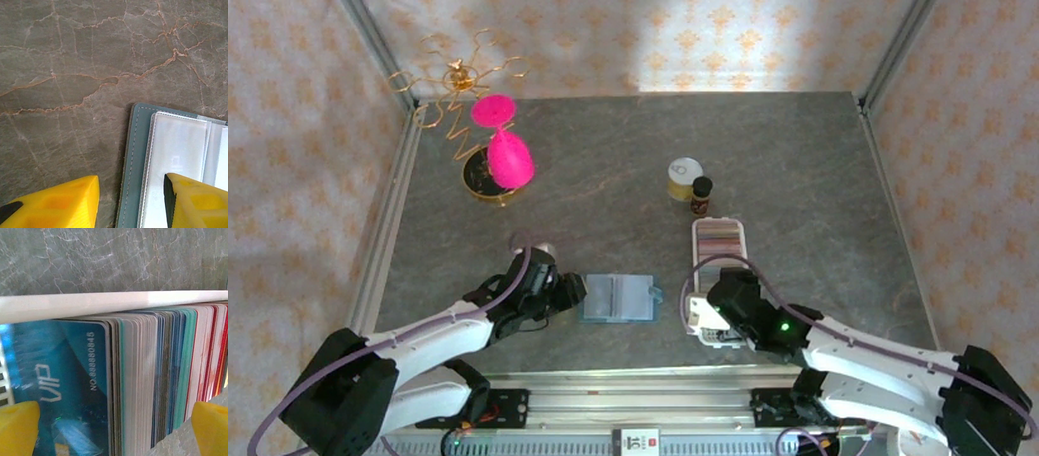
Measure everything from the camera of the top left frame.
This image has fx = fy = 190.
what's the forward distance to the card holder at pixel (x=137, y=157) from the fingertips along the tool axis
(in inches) 1 in
